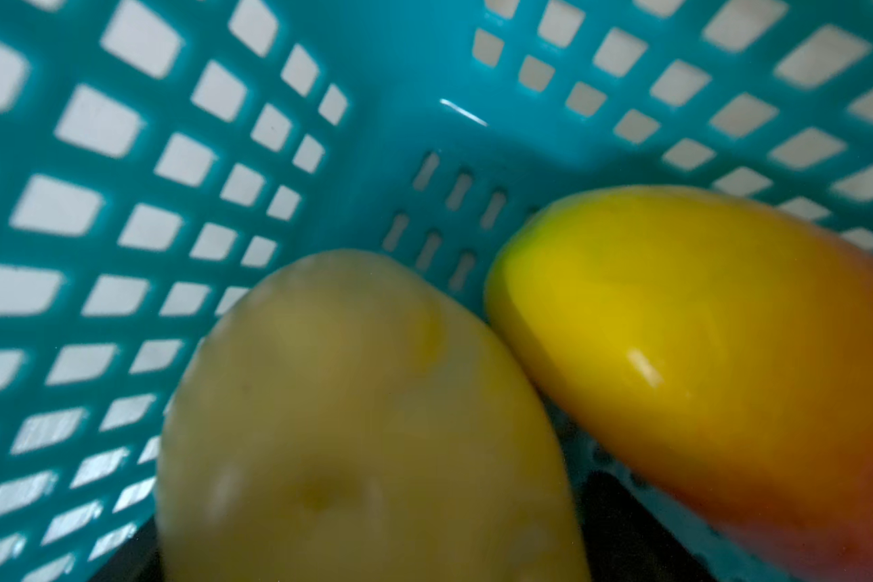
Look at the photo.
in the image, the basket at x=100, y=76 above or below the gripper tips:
Above.
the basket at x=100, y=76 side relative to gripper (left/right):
Left.
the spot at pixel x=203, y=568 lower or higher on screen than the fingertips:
Lower.
